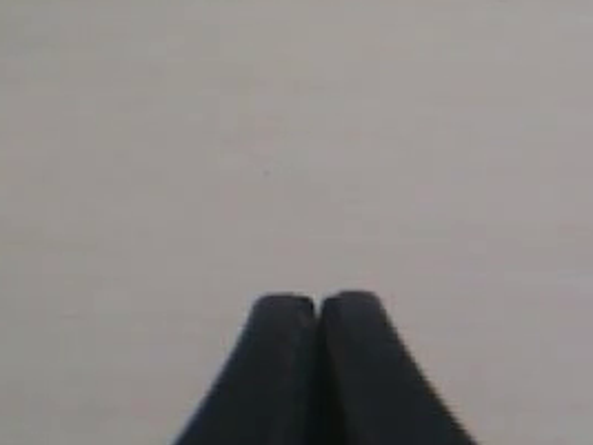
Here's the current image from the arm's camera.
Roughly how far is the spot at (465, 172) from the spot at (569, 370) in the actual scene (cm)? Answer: 10.4 centimetres
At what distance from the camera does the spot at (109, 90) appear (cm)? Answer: 48.7 centimetres
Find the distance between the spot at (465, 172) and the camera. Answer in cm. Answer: 43.7 centimetres
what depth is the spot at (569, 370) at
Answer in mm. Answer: 359 millimetres
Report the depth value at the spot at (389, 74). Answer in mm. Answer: 494 millimetres
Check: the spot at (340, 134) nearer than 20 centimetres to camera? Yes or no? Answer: no
